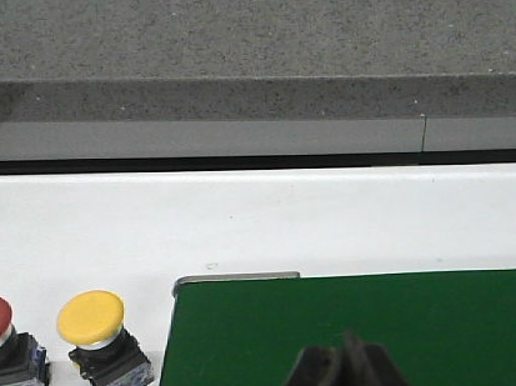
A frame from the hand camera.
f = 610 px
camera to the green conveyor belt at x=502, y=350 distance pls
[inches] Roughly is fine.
About 14 in from the camera.
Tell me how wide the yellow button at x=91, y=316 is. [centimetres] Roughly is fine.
4 cm or so.
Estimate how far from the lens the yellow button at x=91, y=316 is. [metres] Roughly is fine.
The yellow button at x=91, y=316 sits about 0.36 m away.
